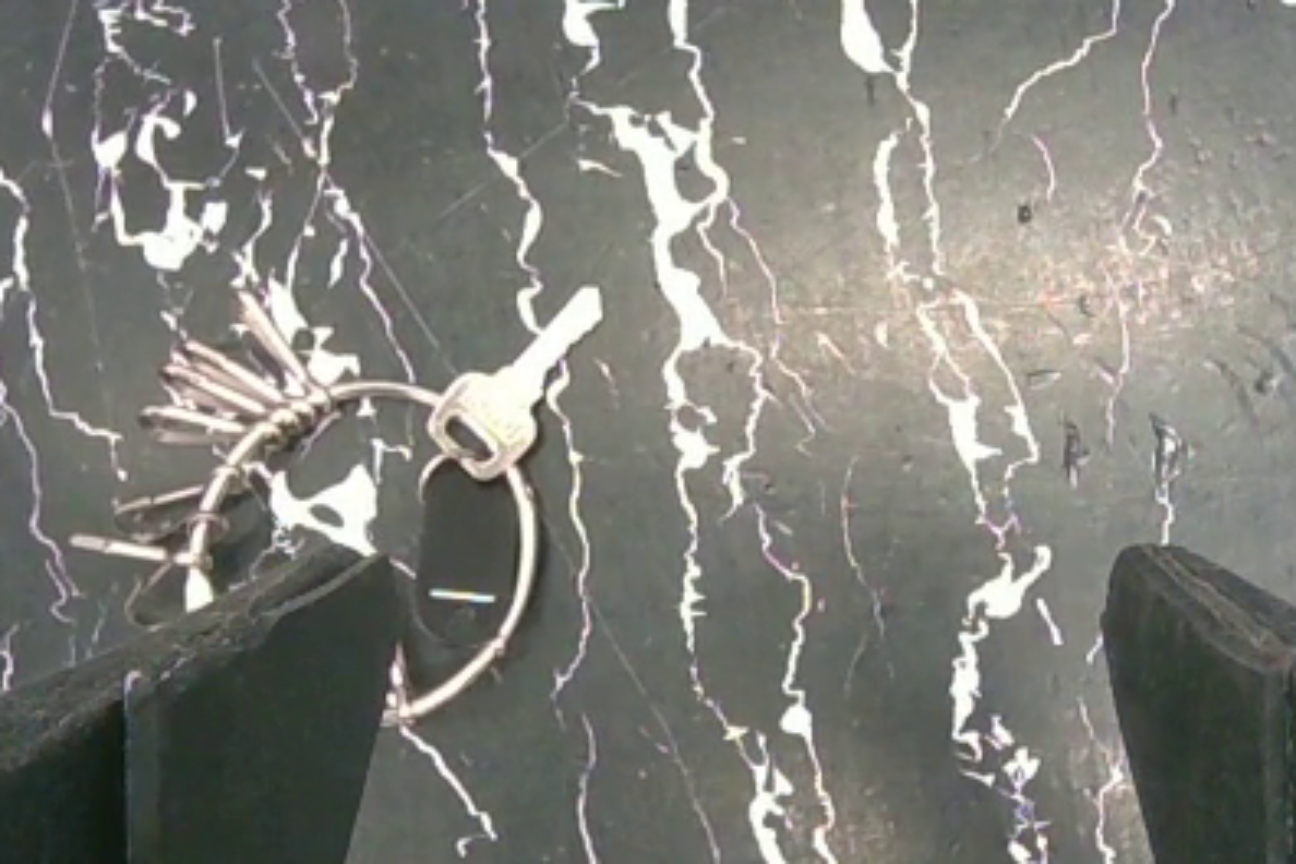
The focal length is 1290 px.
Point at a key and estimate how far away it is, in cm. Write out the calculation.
Location: (495, 404)
Edge pixels: (452, 454), (600, 306)
Span in the image = sqrt((600 - 452)**2 + (454 - 306)**2) = 209 px
True span ~ 5.1 cm
Distance = focal length * true span / span in the image = 1290 * 5.1 / 209 = 31.5 cm
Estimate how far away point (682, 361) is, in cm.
31.2
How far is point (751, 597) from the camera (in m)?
0.308
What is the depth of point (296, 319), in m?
0.323
